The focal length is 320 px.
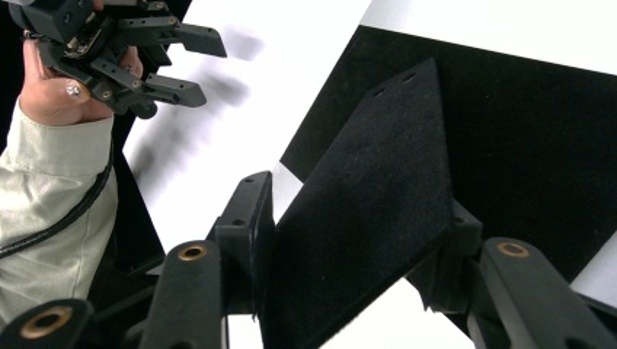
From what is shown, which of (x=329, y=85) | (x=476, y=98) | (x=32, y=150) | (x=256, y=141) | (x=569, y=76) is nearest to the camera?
(x=569, y=76)

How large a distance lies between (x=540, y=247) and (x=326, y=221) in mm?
79

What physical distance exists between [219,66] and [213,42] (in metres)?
0.07

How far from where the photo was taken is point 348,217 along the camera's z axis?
0.271ft

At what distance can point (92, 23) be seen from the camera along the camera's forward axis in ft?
0.84

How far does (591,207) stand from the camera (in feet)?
0.33

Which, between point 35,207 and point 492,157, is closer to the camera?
point 492,157

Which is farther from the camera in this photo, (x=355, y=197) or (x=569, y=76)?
(x=569, y=76)

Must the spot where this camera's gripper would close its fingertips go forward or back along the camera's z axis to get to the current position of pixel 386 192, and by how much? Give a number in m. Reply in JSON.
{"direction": "back", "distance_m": 0.037}

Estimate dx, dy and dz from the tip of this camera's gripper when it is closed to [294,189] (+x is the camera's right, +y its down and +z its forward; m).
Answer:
(-0.017, 0.003, 0.089)

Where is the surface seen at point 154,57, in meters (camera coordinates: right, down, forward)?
(-0.149, -0.114, 0.306)

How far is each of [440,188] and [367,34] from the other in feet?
0.48

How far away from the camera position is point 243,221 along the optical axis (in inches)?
2.93

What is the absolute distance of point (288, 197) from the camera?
0.666 feet

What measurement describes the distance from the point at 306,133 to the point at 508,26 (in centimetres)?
11.8

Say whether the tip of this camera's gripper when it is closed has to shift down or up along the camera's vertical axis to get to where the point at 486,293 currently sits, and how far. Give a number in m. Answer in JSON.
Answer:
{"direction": "down", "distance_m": 0.019}

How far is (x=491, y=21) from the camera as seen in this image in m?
0.14

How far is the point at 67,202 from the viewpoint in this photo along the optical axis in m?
0.34

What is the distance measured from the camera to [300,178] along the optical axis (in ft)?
0.65

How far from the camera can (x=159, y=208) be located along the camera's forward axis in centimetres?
33.3

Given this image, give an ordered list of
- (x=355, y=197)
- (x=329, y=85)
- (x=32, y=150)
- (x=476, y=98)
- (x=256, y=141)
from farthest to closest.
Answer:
(x=32, y=150), (x=256, y=141), (x=329, y=85), (x=476, y=98), (x=355, y=197)

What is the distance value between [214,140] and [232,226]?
9.24 inches

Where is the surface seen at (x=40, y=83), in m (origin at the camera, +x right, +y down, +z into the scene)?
(-0.213, -0.072, 0.249)

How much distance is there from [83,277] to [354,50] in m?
0.38

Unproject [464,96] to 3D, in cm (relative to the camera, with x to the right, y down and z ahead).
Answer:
(6.9, -3.4, 13.8)

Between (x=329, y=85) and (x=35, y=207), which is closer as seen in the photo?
(x=329, y=85)

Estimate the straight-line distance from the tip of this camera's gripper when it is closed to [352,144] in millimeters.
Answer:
20
